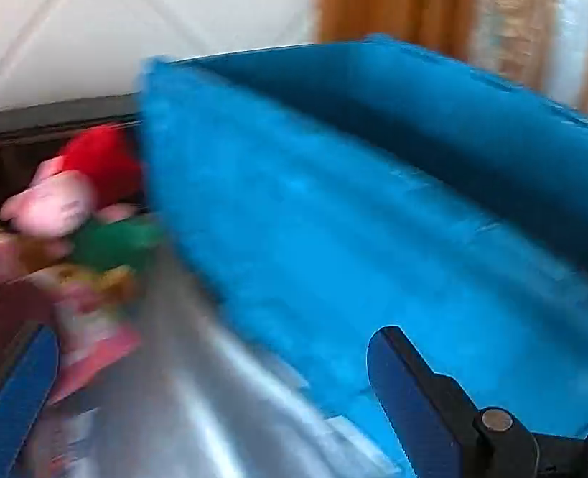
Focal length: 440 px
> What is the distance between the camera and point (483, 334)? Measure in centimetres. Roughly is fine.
Maybe 22 cm.
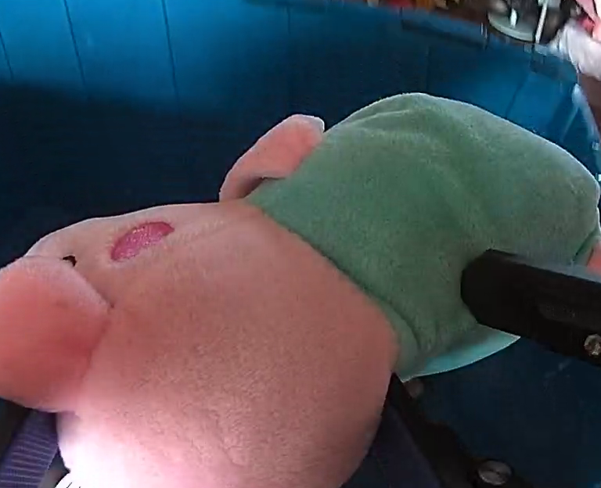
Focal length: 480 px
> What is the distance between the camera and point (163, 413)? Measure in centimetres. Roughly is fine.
Maybe 8 cm.
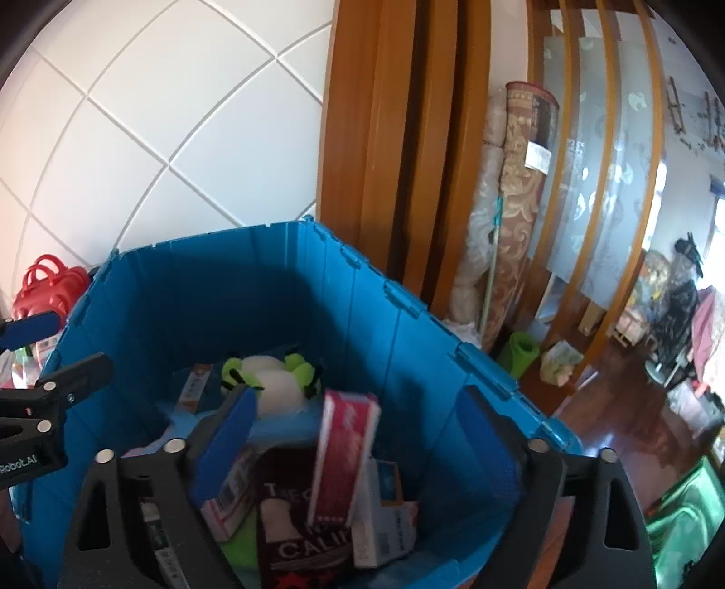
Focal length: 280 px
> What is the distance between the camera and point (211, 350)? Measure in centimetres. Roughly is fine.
Maybe 53 cm.
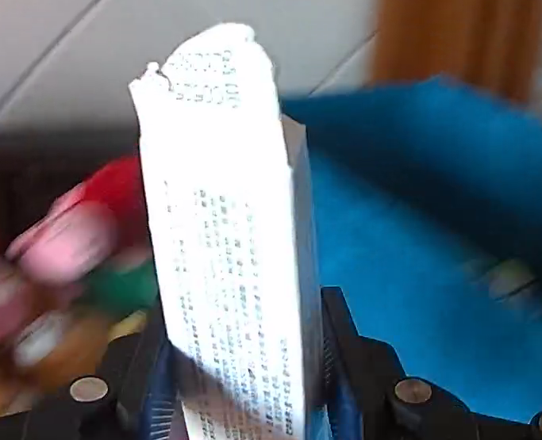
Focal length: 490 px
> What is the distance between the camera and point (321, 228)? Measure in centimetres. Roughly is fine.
Maybe 30 cm.
